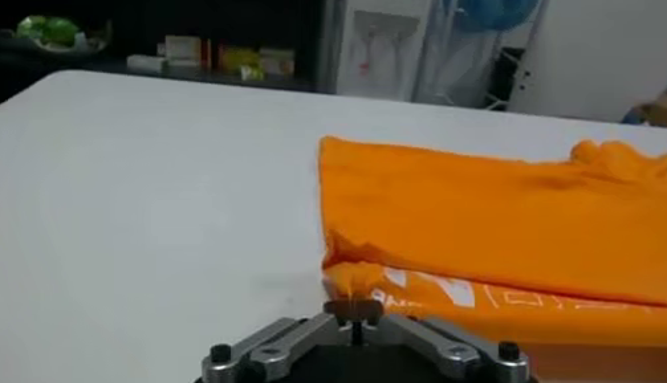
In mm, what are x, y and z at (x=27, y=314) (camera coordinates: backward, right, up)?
(-248, -179, -72)

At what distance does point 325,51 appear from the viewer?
173.8cm

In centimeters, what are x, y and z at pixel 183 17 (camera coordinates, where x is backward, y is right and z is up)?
(-179.4, -61.4, 71.0)

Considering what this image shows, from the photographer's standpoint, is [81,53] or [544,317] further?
[81,53]

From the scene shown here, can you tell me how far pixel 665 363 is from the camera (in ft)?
0.91

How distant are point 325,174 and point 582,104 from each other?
7.133ft

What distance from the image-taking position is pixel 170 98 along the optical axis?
0.56 metres

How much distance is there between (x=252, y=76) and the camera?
1.70 meters

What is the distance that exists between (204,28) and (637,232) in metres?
1.78

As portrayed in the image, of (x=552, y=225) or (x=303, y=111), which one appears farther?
(x=303, y=111)

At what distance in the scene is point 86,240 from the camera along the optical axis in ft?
1.02

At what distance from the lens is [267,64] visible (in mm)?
1805

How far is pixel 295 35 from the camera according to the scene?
185.9 cm

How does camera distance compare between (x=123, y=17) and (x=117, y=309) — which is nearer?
(x=117, y=309)

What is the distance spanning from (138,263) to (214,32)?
1.73 metres

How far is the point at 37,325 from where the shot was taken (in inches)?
9.57

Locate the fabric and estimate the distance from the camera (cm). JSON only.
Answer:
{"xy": [525, 239], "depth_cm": 37.0}

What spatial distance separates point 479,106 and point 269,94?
166.4 cm
